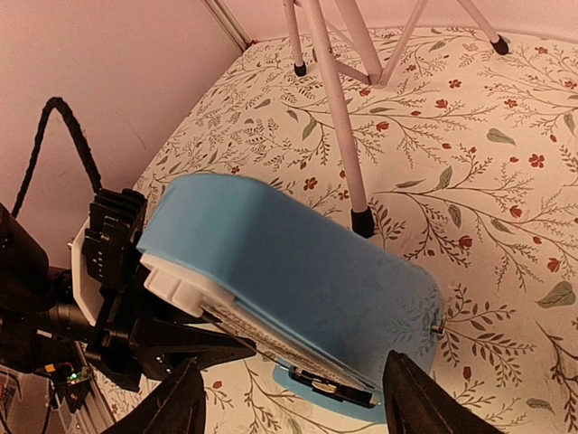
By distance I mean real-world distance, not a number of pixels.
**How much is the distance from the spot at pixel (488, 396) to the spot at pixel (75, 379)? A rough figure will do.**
51 centimetres

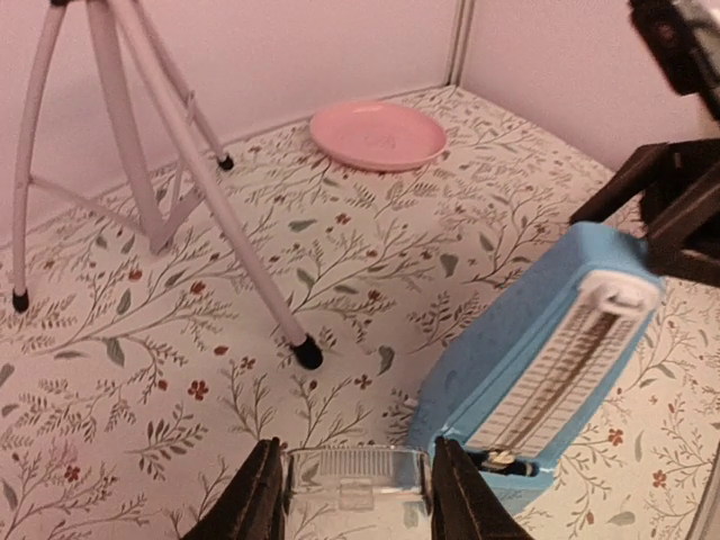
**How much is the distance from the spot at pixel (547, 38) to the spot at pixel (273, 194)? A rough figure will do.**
60 centimetres

